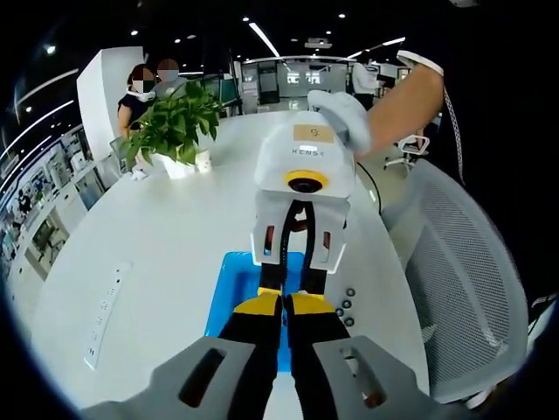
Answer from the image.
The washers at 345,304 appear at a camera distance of 24 cm.
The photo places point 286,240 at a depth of 16 cm.
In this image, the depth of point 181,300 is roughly 25 cm.
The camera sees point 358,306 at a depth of 23 cm.
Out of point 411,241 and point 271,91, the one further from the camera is point 271,91.
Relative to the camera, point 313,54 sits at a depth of 375 cm.
